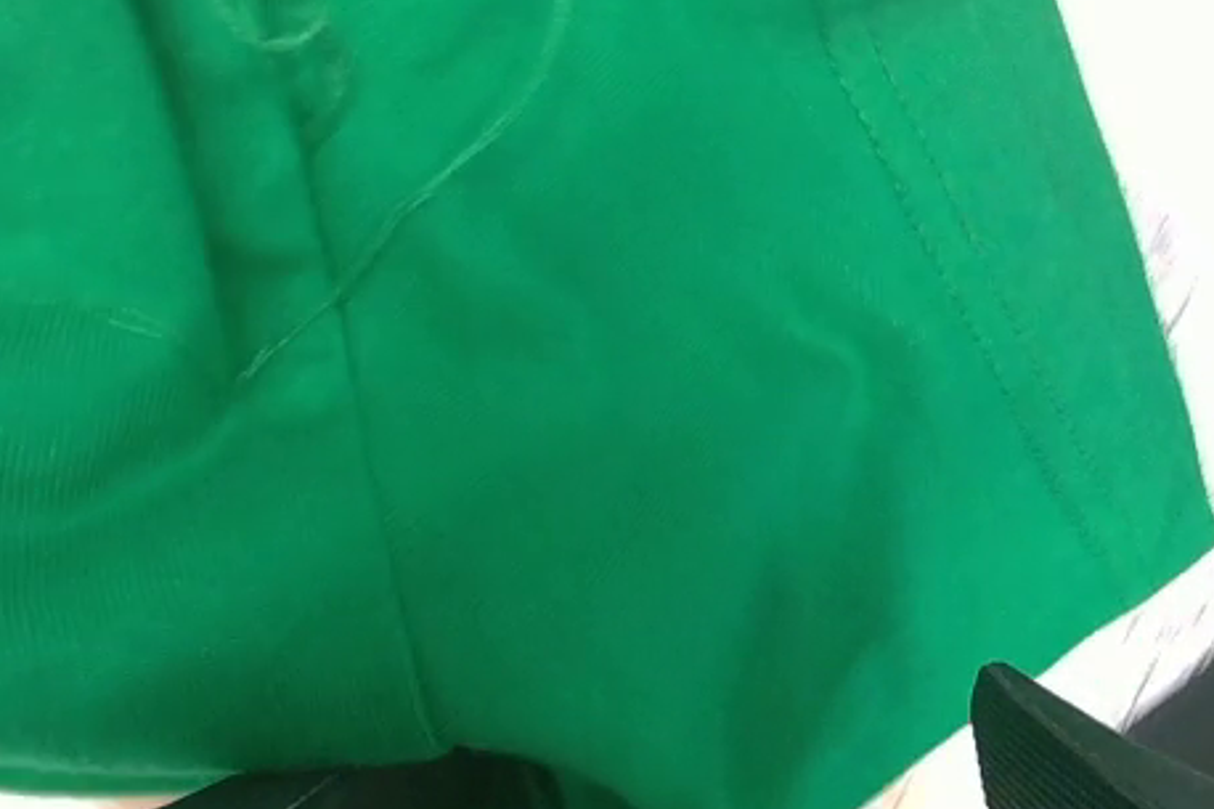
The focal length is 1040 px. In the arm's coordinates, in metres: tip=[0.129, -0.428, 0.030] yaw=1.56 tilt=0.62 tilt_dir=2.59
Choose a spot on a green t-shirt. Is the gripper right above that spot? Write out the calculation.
Green t-shirt: pixel (581, 346)
Going straight down, the gripper lands at: (725, 687)
Gap right in the picture ~ -0.019 m
Gap up in the picture ~ 0.050 m
Picture right, in the arm's axes = (cos(yaw), sin(yaw)) = (cos(1.56), sin(1.56)) = (0.011, 1.000)
Picture up, in the arm's axes = (-sin(yaw), cos(yaw)) = (-1.000, 0.011)
Move = gap right * picture right + gap up * picture up = -0.019 * (0.011, 1.000) + 0.050 * (-1.000, 0.011) = (-0.050, -0.018) m
Goal = tip + move = (0.129, -0.428) + (-0.050, -0.018) = (0.079, -0.446) m
Length of the move = sqrt((-0.050)**2 + (-0.018)**2) = 0.053 m
Lined up (within 0.02 m)? 0.053 >= 0.02, so no
